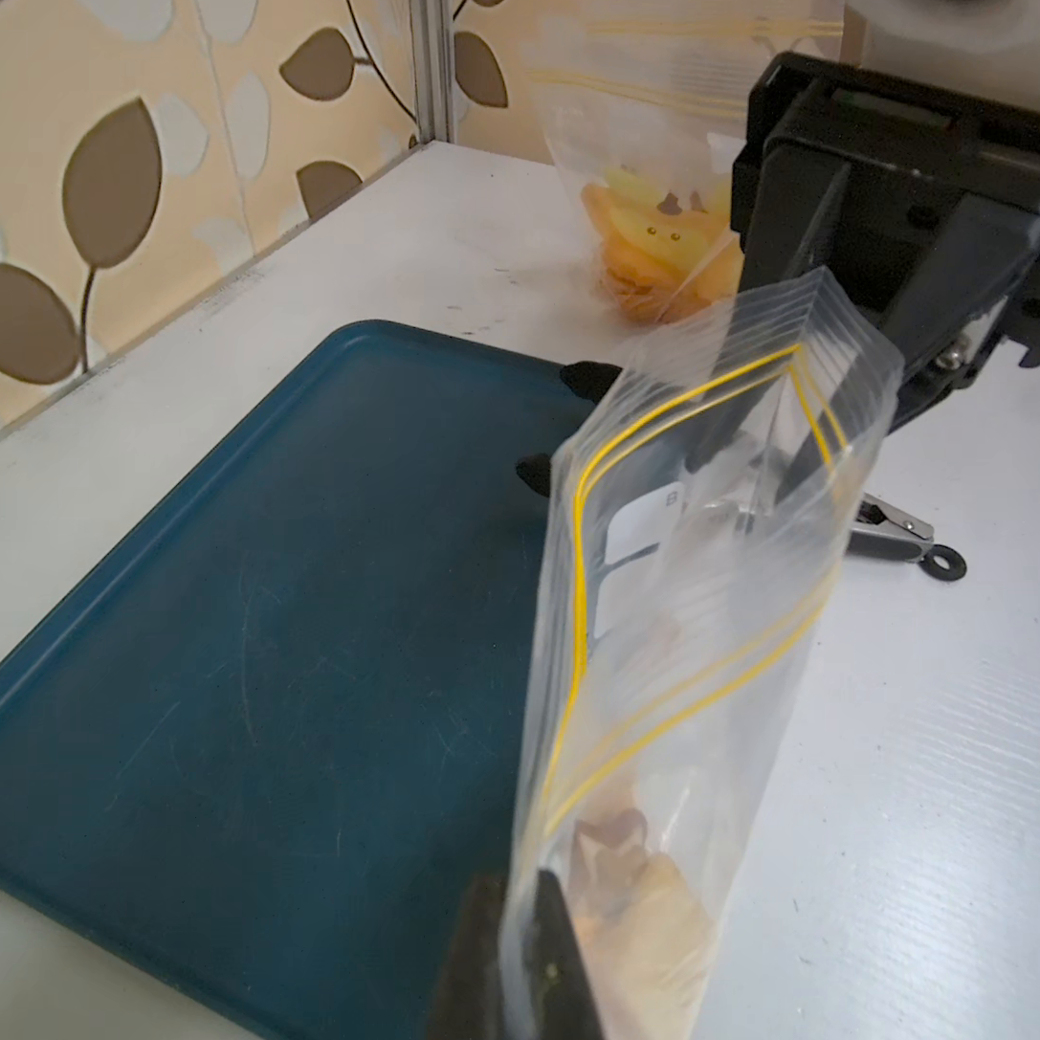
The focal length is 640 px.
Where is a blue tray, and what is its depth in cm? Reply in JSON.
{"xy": [227, 767], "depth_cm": 27.6}
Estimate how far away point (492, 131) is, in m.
0.751
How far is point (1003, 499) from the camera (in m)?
0.394
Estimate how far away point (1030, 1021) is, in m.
0.230
